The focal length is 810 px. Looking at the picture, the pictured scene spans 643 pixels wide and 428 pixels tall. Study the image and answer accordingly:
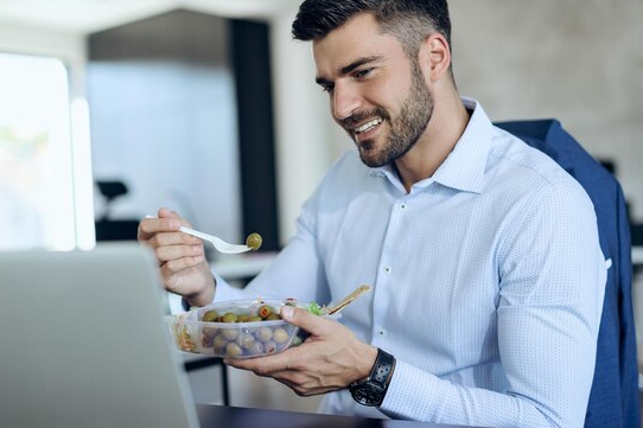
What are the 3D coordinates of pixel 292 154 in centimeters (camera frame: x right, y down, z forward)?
(-26, -53, 728)

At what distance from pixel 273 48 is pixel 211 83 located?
2.30ft

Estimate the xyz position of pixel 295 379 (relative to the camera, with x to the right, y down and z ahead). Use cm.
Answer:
(-3, 21, 102)

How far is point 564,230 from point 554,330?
17cm

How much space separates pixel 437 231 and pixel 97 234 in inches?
131

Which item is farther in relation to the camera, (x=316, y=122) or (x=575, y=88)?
(x=316, y=122)

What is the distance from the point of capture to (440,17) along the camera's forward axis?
4.92 ft

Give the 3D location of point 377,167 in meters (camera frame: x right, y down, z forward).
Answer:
(0.10, -0.08, 1.47)

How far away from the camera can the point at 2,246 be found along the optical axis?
27.1ft

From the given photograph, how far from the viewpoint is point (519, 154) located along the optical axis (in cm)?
135

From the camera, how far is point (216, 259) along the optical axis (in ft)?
13.6

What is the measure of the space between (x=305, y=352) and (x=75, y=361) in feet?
1.40

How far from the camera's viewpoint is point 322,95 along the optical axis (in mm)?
7351

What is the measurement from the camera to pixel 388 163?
1441 millimetres

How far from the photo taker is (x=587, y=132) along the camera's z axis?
5.47 metres

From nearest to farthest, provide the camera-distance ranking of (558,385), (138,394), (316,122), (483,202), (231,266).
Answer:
(138,394) → (558,385) → (483,202) → (231,266) → (316,122)

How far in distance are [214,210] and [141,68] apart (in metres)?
1.39

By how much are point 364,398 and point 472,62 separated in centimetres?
538

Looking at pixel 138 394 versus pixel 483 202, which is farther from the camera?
pixel 483 202

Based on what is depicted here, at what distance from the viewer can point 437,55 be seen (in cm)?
148

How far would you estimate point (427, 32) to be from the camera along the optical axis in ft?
4.82

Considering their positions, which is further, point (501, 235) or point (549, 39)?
point (549, 39)

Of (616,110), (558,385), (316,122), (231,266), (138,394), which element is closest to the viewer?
(138,394)
